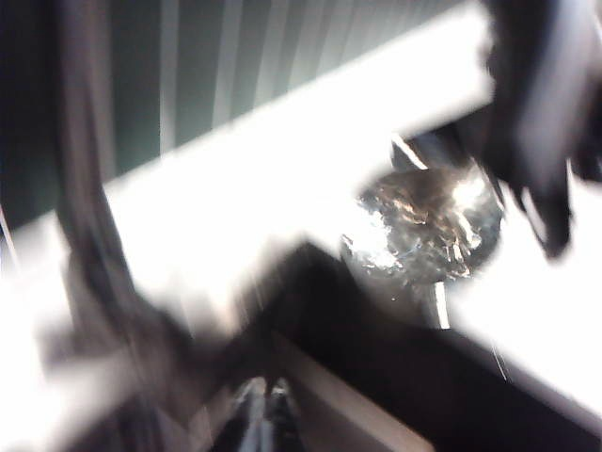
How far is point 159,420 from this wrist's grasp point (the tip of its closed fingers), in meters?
0.263

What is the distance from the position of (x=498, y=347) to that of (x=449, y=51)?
93.5 cm

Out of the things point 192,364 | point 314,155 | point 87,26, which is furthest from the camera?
point 314,155

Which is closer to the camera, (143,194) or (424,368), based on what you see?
(143,194)

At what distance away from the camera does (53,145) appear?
306 mm

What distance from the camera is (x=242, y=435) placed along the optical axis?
79 millimetres

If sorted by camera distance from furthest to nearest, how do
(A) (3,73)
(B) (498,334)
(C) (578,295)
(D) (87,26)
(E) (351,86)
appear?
1. (E) (351,86)
2. (C) (578,295)
3. (B) (498,334)
4. (D) (87,26)
5. (A) (3,73)

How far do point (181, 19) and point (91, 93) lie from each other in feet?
0.309

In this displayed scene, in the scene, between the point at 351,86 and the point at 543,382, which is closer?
the point at 543,382

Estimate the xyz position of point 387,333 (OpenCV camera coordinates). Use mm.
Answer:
(89, 121, 487)

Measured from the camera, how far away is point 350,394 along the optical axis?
572mm

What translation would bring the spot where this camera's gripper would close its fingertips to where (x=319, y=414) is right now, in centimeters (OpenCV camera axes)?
(2.2, 20.5, 46.0)

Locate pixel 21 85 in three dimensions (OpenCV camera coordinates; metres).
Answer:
(-0.176, -0.087, 0.262)

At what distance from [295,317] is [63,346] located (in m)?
0.278

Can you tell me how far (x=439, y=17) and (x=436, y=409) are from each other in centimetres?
84.6

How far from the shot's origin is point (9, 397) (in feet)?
1.006

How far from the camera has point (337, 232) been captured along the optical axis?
1.719ft

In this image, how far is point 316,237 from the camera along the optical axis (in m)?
0.500

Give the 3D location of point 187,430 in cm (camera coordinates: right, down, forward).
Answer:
(-9.6, 16.1, 33.9)

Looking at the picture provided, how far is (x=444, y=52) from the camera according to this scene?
1132 mm

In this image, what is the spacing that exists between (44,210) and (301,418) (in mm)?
388

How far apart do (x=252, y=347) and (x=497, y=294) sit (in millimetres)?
296

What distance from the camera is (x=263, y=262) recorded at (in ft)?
1.500

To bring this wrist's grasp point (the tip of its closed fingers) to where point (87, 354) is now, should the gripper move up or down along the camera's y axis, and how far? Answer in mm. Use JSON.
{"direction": "down", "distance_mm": 63}

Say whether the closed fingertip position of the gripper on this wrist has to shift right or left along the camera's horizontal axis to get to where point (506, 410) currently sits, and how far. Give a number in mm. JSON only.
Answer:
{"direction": "right", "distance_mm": 216}

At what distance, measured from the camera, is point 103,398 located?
0.321 metres

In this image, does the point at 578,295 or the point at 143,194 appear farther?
the point at 578,295
